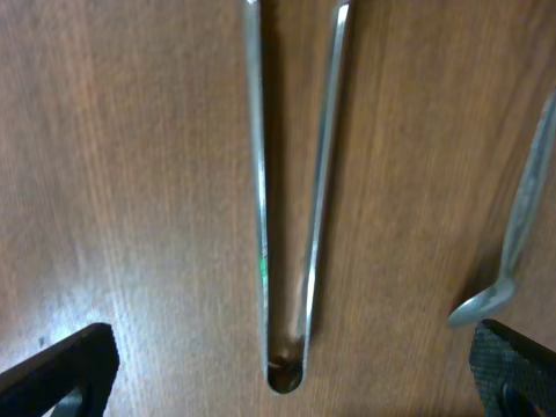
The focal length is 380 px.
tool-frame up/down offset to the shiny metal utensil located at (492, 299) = down 0.053 m
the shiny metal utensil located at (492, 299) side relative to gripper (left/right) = right
